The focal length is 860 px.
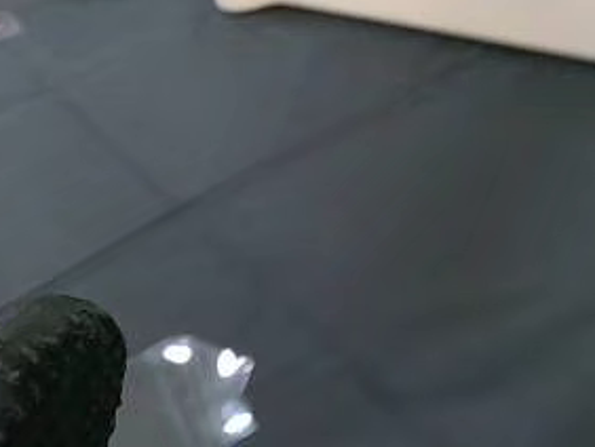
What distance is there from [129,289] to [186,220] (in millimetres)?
42

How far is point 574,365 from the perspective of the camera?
0.740 ft

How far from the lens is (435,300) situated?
10.31 inches

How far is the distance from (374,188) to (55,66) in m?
0.27

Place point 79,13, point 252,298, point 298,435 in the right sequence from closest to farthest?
point 298,435
point 252,298
point 79,13

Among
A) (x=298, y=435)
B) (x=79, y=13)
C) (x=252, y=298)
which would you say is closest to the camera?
(x=298, y=435)

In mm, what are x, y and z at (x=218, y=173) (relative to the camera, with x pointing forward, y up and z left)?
(363, 21, 33)

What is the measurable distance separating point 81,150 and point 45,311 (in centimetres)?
33.9

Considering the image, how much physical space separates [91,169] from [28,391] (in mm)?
330

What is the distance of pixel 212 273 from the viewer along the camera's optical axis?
1.004 ft

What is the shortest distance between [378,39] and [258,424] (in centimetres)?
24.5

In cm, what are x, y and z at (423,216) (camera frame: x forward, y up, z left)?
(30.0, 0.3, -4.5)

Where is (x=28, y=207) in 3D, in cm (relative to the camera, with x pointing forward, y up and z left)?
(38.3, 0.7, 11.9)

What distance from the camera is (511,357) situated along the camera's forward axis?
234mm

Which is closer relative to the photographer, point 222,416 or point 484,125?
point 222,416

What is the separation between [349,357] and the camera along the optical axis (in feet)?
0.83

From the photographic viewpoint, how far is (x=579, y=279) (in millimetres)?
251

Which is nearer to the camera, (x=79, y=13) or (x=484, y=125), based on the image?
(x=484, y=125)

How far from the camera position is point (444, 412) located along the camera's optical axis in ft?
0.74

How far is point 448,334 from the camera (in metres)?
0.25

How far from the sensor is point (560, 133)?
317mm

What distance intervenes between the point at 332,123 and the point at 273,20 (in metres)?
0.14
